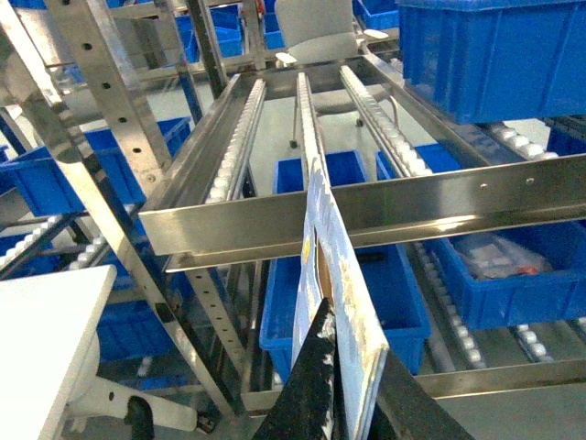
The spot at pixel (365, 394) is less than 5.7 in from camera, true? Yes.
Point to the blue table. No blue table in view, so I can't say.
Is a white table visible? Yes.
